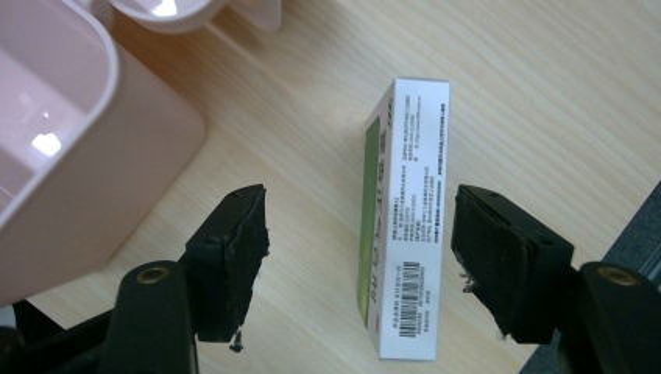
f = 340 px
(1) Estimate how far from the lens the pink case at x=70, y=147 is. I need it in meters. Leave out the unit.
Solution: 0.127
(2) Which of the surface at x=91, y=173 or the surface at x=605, y=28 is the shorter distance from the camera?
Solution: surface at x=91, y=173
(3) Compare the surface at x=513, y=265 with the surface at x=429, y=181: which one is closer to the camera?
Solution: surface at x=513, y=265
(4) Compare the depth of the surface at x=70, y=245 and the surface at x=77, y=123; which is closer to the camera?
Solution: surface at x=70, y=245
(5) Find the distance between the pink case at x=70, y=147 and the surface at x=70, y=245. I need it in meters. Leave out the unit.
Solution: 0.084
